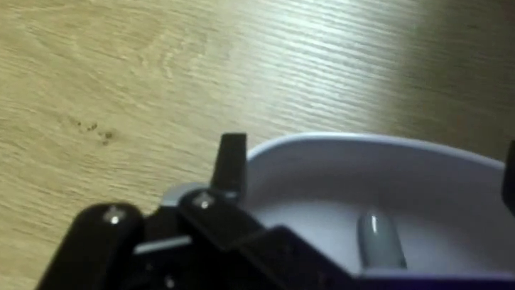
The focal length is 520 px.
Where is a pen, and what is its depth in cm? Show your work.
Location: (380, 241)
Edges: (358, 246), (398, 236)
Size in pixels = √((398 - 358)² + (246 - 236)²) = 41 px
Physical size ≈ 2.0 cm
Depth = focal length × physical size / size in pixels = 520 × 2.0 / 41 = 25.4 cm
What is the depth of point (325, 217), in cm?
26.3
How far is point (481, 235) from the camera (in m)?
0.253
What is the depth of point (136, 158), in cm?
28.1
